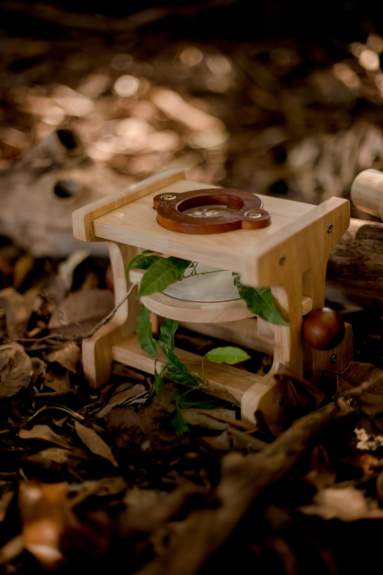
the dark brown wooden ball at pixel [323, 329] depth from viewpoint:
0.454 m
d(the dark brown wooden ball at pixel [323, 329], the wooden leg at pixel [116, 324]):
0.162 m
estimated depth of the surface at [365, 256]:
0.541 m
